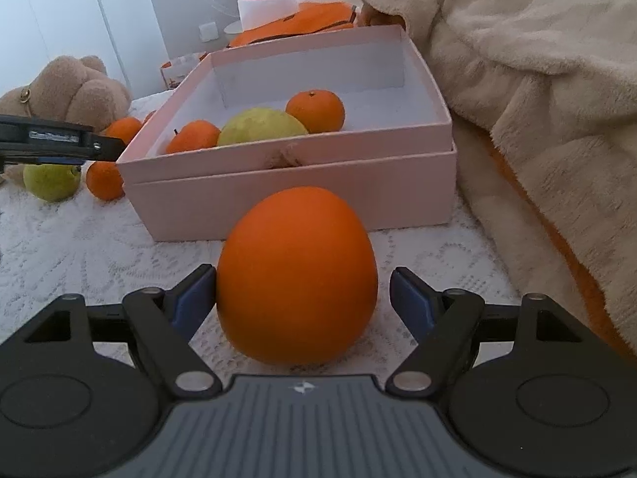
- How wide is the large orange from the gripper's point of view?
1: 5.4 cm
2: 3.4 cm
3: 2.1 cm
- 1
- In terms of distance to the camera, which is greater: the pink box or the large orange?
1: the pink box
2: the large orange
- 1
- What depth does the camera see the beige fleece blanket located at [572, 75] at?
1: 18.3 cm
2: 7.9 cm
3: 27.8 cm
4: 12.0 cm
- 4
